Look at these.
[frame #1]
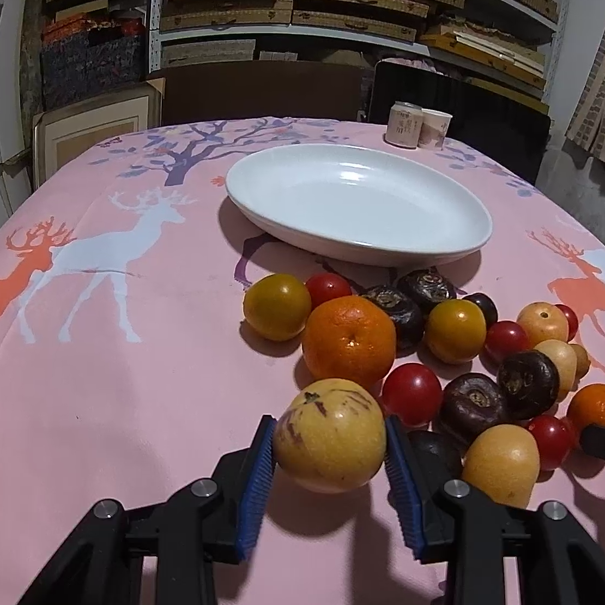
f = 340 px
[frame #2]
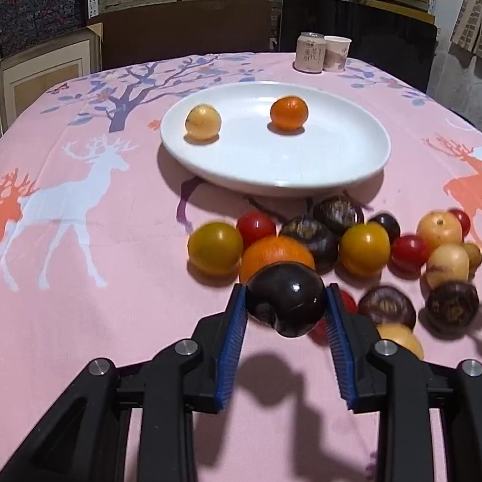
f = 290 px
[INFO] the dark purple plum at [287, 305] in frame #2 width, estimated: 32 mm
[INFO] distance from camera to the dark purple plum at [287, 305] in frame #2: 105 mm
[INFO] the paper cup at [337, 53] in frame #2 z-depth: 594 mm
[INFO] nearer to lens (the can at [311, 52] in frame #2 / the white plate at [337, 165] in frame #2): the white plate
